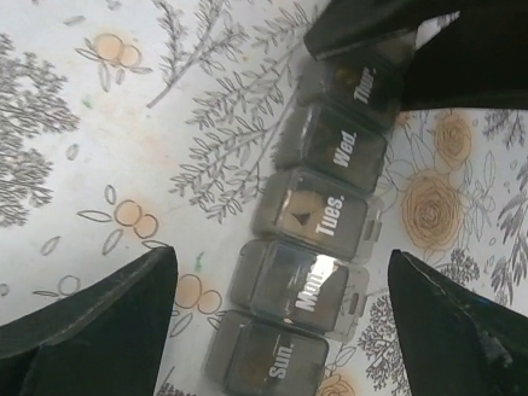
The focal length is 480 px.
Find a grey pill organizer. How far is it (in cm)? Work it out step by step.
Pixel: (297, 286)
Opposite edges: (236, 268), (363, 307)
Apparent size = √((363 − 236)² + (307 − 268)²) = 133 px
Actual size ≈ 5.3 cm
Distance from the camera = focal length × actual size / apparent size = 480 × 5.3 / 133 = 19.1 cm
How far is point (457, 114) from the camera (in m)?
0.25
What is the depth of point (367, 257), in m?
0.19
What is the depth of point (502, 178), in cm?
26.3
